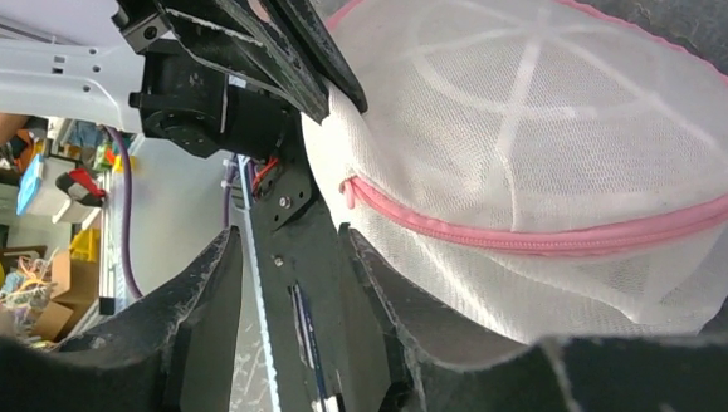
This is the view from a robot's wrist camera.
Of the pair pixel x=415, y=108 and pixel x=101, y=72, the one farther out is pixel x=101, y=72.
A string stretched from the pink zipper at x=545, y=239 to the bag at x=545, y=114 would measure 3.8 centimeters.
From where the picture was taken, the bag at x=545, y=114 is about 16.7 centimeters away.
The camera's distance to the pink zipper at x=545, y=239 comes out to 15.4 centimeters.
The depth of pixel x=690, y=231 is 15.9 centimeters.
